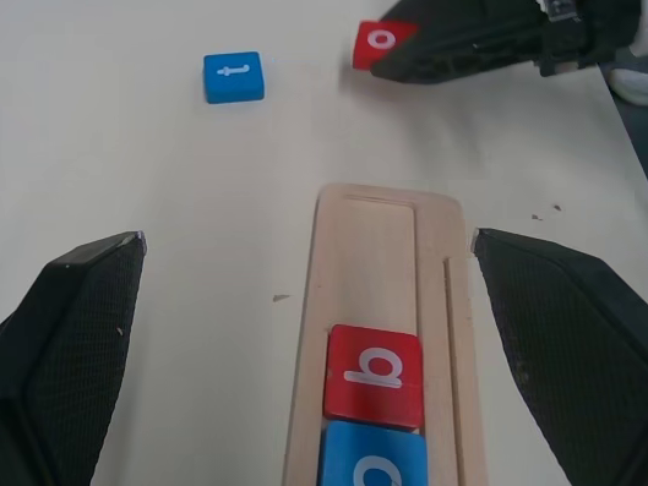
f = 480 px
Q: Is the width of the red block at (x=374, y=365) above 1.8 inches?
A) No
B) Yes
A: A) No
Q: Does the wooden tray or the red block at (x=374, y=365) sit farther from the camera?
A) the wooden tray
B) the red block
A: A) the wooden tray
